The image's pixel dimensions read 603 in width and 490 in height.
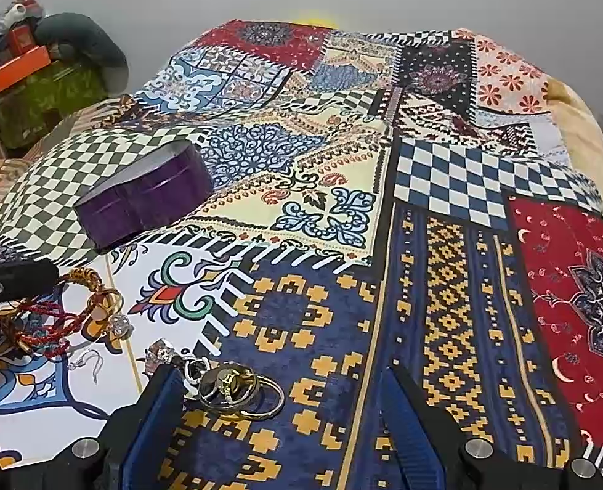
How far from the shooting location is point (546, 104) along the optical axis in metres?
0.491

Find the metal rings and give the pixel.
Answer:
(241, 392)

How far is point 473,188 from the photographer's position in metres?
0.257

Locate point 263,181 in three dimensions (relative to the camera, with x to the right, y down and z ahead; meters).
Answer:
(-0.024, -0.041, 0.240)

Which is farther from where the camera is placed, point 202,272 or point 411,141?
point 411,141

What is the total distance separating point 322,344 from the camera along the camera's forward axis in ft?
0.478

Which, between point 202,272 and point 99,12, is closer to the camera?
point 202,272

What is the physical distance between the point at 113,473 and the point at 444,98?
2.013 feet

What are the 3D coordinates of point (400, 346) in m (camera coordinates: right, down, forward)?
(0.041, 0.041, 0.150)

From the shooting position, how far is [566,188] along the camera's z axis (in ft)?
0.865

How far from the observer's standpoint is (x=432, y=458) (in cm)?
7.0

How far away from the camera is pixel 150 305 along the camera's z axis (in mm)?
167

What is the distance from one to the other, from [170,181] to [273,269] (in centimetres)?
8.7

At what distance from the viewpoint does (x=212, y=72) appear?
0.574m

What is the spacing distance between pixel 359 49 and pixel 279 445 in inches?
28.21

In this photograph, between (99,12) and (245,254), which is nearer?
(245,254)

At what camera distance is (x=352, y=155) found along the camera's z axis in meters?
0.257

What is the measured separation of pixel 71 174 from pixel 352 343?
12.78 inches
